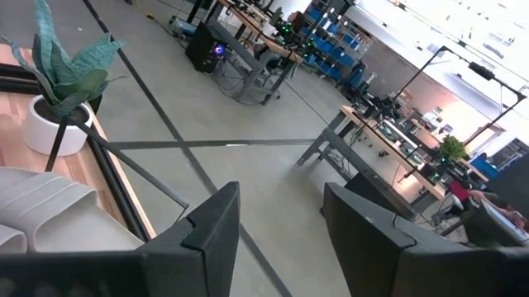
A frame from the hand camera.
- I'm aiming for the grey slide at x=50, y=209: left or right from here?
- left
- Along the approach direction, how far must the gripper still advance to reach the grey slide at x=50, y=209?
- 18.2 cm
